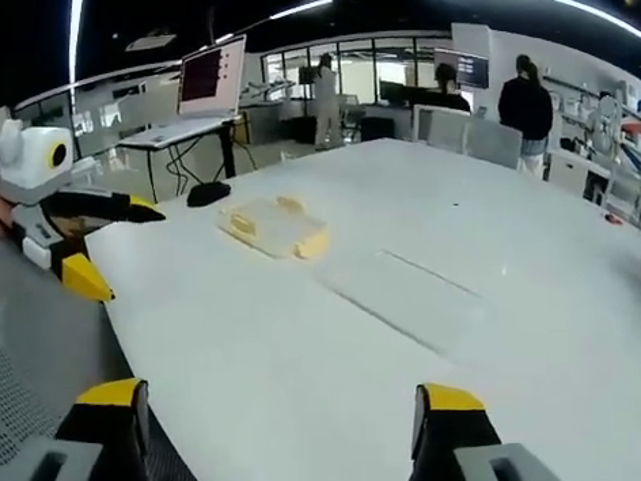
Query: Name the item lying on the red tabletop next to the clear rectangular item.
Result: The tabletop is white, not red, and the other item on it is a clear piece with pale yellow parts along its edges.
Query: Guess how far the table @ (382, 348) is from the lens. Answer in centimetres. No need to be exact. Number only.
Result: 25
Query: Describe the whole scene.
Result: A large white table in a bright, open lab or office holds a clear rectangular item and a clear piece with pale yellow edge parts. Black and yellow gripper jaws show at the bottom, and another robotic gripper reaches in from the left. In the background, people stand or sit near windows, and a monitor sits on a desk.
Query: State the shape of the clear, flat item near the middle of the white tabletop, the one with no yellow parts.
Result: It is rectangular.
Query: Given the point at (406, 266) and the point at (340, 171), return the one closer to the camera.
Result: point at (406, 266)
